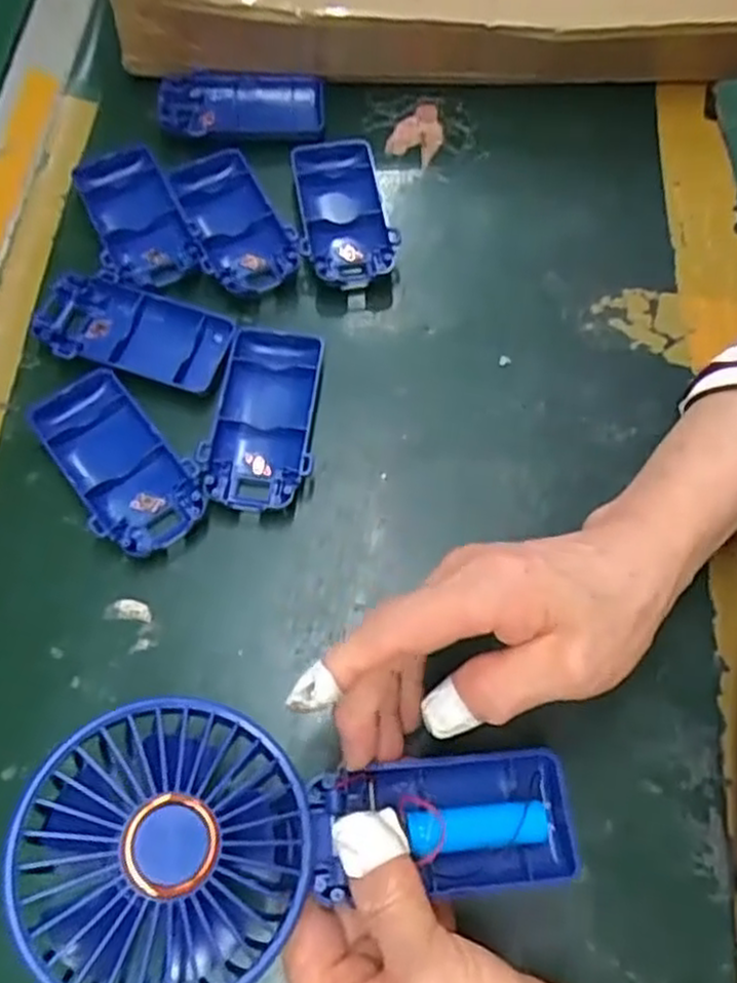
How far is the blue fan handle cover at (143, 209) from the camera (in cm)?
40.6
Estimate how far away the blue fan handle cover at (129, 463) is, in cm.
35.1
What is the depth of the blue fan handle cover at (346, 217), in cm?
41.0
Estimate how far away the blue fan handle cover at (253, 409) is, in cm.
36.2
